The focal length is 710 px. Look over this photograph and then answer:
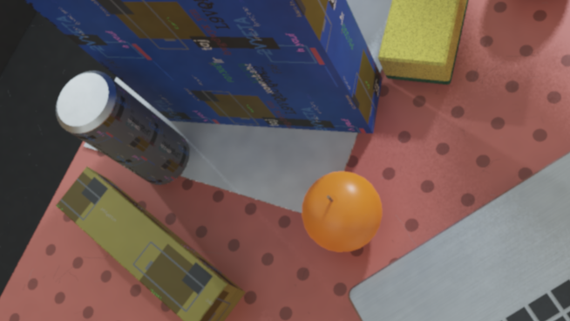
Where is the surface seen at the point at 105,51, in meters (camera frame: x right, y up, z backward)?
(-0.139, 0.084, -0.554)

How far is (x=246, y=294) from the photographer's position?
1.962ft

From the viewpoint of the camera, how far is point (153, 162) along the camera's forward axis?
2.018ft

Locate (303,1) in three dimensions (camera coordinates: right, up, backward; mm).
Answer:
(12, 98, -434)

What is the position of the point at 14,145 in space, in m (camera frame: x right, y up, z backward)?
(-0.672, 0.038, -1.790)

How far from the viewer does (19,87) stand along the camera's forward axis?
1853 mm

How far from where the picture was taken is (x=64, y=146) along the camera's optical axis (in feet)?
5.696

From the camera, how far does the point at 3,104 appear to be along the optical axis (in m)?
1.851

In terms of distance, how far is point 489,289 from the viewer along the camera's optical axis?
521mm

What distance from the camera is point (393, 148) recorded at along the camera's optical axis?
1.966 feet

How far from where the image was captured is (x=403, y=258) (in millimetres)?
551

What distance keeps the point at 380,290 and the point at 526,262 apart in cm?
11.2

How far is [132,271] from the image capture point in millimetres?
596

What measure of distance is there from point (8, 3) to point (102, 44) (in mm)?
1453
